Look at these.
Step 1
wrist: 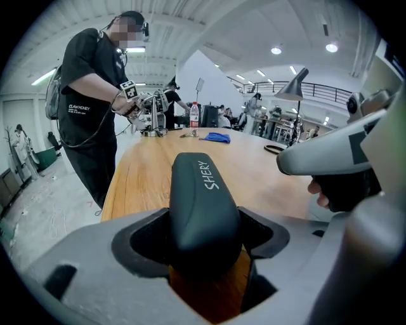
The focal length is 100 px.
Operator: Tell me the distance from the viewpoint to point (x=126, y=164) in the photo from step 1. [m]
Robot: 0.23 meters
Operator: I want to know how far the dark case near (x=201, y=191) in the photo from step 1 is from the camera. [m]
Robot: 0.10 meters
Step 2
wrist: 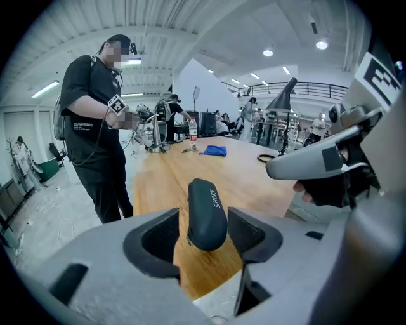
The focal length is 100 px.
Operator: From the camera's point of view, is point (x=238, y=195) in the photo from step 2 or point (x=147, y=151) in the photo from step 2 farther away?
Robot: point (x=147, y=151) in the photo from step 2
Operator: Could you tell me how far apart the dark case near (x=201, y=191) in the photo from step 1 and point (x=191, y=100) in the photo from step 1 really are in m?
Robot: 3.70 meters
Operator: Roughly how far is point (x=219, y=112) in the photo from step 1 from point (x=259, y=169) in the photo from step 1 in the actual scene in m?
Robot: 4.18 meters
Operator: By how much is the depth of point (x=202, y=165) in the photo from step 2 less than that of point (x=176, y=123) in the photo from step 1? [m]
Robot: 1.39 meters
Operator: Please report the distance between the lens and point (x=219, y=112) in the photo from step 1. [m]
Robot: 3.79 meters
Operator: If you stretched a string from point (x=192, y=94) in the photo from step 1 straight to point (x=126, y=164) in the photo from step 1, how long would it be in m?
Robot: 3.62 meters
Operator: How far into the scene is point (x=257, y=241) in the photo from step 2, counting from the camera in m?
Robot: 0.05 meters
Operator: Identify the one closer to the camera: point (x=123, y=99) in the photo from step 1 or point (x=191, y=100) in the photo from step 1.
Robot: point (x=123, y=99) in the photo from step 1
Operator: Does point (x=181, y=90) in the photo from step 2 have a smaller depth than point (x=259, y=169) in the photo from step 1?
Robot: no
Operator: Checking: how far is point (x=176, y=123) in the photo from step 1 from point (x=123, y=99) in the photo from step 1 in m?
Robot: 1.59 meters
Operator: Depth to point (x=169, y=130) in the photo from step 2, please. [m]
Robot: 1.85 meters
